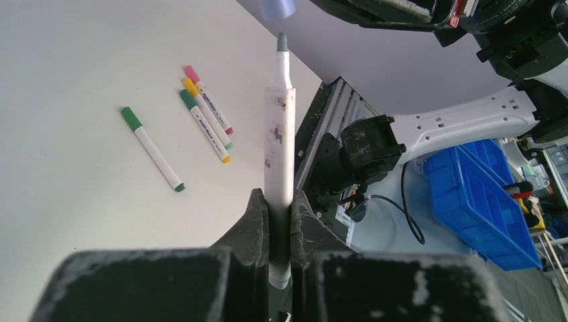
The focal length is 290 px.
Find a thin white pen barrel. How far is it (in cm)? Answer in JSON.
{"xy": [172, 178], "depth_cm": 34.7}
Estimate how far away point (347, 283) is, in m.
0.032
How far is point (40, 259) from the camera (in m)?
0.251
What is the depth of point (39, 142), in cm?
28.8
